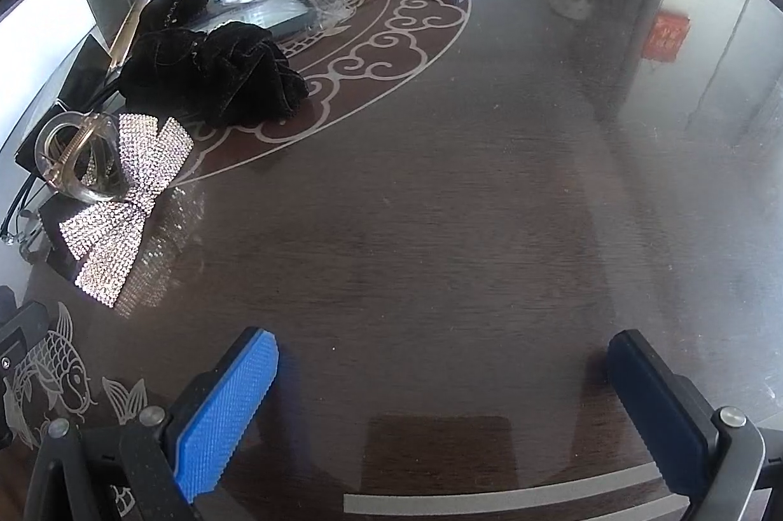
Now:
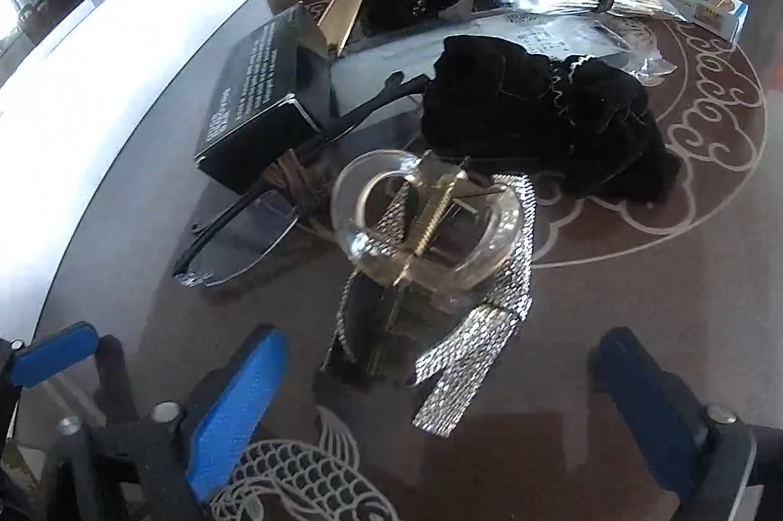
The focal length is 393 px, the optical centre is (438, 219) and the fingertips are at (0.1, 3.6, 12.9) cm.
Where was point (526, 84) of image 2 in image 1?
[176, 54]
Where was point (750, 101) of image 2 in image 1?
[445, 23]
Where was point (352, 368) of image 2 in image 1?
[59, 262]
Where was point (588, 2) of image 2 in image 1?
out of view
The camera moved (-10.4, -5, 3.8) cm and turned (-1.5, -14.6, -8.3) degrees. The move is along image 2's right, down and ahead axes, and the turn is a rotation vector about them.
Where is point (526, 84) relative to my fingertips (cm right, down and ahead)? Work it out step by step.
In image 1: (176, 54)
Lens distortion: too large to triangulate
Depth by eye ≈ 12.8 cm
Right of the camera ≈ 3.0 cm
Down from the camera ≈ -4.7 cm
Offset = (right, down, depth) − fingertips = (3.0, -4.7, 12.8) − (0.1, 3.6, 12.9) = (2.9, -8.3, -0.1) cm
Between the fingers? no
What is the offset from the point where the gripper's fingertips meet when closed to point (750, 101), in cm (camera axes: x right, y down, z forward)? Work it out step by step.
In image 1: (445, 23)
Lens distortion: too large to triangulate
Depth by eye ≈ 16.5 cm
Right of the camera ≈ 17.9 cm
Down from the camera ≈ -6.8 cm
Offset = (right, down, depth) − fingertips = (17.9, -6.8, 16.5) − (0.1, 3.6, 12.9) = (17.8, -10.4, 3.6) cm
Between the fingers? no
